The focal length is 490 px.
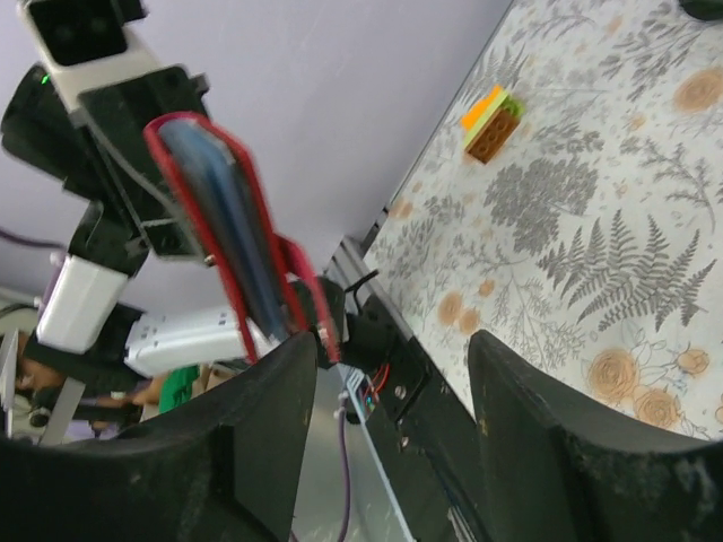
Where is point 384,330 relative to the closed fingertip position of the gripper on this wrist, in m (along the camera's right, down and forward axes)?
(0.020, 0.053, 0.449)

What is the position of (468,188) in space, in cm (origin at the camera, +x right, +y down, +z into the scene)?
(13.3, -10.3, 59.9)

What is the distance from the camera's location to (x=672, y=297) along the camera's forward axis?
1.074 ft

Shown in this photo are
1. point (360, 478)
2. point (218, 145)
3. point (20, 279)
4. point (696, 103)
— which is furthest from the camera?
point (20, 279)

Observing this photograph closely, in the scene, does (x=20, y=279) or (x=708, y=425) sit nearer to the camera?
(x=708, y=425)

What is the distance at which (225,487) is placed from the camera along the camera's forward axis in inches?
2.83

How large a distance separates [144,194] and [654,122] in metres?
0.40

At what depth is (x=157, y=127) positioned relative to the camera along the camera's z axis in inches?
8.25

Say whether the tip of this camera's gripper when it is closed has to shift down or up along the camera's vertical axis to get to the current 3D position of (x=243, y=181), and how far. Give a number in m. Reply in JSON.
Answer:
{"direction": "up", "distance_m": 0.053}

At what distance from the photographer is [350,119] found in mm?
789

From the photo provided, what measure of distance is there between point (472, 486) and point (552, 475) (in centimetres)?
38.7

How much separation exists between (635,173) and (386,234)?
399 millimetres

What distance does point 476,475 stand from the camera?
16.31 inches

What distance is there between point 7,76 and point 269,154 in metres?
0.34

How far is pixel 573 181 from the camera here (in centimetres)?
45.2

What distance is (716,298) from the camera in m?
0.30

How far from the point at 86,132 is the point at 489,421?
286mm

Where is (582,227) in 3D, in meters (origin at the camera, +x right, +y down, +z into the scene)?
(0.196, -0.039, 0.420)

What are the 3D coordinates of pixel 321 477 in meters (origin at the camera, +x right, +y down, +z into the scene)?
(-0.050, 0.263, 0.624)

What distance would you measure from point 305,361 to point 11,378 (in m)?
0.70

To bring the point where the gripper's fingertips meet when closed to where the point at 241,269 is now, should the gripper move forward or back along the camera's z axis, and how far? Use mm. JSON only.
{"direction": "forward", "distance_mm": 50}

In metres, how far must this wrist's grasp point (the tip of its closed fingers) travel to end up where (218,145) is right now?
0.10

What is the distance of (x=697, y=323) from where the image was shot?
0.31m

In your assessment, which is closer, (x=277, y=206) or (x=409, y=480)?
(x=409, y=480)

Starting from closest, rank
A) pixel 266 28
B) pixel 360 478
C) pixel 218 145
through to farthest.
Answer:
pixel 218 145, pixel 360 478, pixel 266 28

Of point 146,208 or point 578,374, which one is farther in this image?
point 578,374

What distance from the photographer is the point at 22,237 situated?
73.9 cm
